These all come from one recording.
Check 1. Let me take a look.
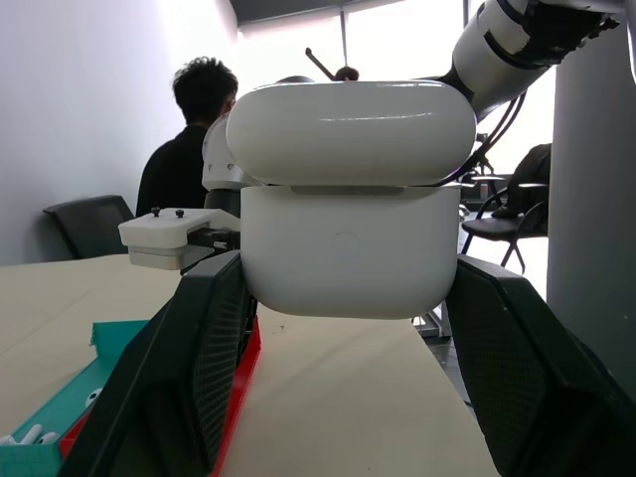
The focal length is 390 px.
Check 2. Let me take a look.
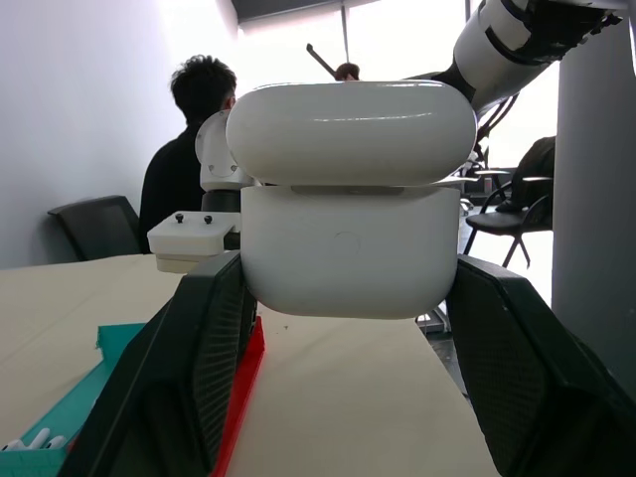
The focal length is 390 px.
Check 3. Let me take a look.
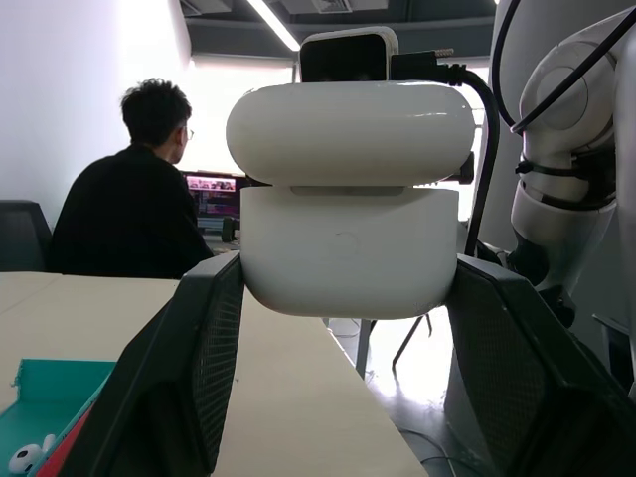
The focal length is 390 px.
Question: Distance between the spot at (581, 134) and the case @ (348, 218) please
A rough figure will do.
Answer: Roughly 0.24 meters in a straight line.

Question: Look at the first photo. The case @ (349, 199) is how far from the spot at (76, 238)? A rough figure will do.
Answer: Just about 1.02 meters.

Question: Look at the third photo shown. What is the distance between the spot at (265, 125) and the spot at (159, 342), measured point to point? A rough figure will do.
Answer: Estimated: 0.04 meters.

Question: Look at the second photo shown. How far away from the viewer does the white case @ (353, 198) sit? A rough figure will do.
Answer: That's 0.09 meters.

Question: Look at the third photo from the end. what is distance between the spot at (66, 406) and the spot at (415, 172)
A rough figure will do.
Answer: roughly 0.28 meters

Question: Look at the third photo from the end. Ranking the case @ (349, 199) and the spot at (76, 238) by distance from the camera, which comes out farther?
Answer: That's the spot at (76, 238).

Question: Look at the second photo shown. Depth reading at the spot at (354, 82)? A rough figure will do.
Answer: Its depth is about 0.08 meters.

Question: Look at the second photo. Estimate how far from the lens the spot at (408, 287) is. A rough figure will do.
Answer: 0.08 meters, roughly.

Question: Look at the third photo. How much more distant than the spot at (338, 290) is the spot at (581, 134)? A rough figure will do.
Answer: 0.16 meters farther.

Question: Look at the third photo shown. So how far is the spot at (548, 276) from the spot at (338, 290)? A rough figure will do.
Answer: ~0.29 meters

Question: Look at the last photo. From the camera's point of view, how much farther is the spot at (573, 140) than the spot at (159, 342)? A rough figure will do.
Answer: Close to 0.20 meters.

